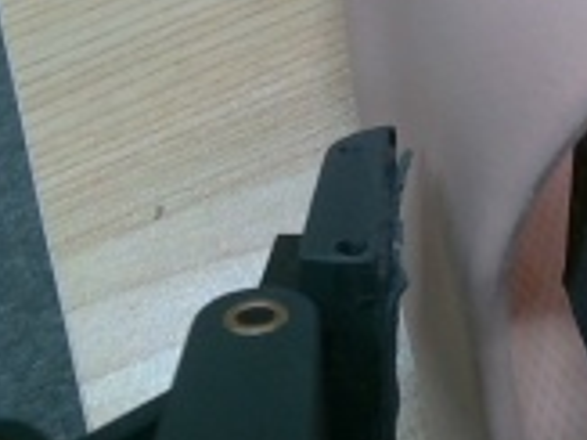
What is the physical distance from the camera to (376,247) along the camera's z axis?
0.249 feet

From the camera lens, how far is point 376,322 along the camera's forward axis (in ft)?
0.251

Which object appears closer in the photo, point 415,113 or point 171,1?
point 415,113

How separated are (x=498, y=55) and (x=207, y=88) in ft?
0.310

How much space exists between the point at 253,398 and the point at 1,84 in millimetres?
922

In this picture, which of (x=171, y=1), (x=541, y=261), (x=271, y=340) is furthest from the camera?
(x=171, y=1)

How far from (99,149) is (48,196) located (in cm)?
1.4

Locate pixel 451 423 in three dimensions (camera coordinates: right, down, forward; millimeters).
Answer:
(26, 33, 128)

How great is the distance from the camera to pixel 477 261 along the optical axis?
8.4 cm

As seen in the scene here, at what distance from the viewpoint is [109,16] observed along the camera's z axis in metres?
0.178

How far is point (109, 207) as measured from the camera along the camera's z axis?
0.165 metres

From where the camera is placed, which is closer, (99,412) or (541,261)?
(541,261)

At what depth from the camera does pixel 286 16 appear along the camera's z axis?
16.8 cm

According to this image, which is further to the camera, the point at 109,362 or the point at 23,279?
the point at 23,279

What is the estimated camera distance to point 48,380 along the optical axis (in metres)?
0.803

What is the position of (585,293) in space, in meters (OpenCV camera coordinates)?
(0.035, 0.009, 0.091)

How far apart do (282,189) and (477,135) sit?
0.251ft

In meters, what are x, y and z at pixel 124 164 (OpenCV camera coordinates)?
(-0.034, -0.012, 0.167)

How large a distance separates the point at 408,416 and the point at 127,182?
0.073m

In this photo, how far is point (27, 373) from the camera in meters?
0.810

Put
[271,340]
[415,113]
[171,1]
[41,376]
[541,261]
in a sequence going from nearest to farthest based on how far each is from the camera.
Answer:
[271,340], [415,113], [541,261], [171,1], [41,376]

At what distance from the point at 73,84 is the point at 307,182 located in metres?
0.058

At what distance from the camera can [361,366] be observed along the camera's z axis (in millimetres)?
78
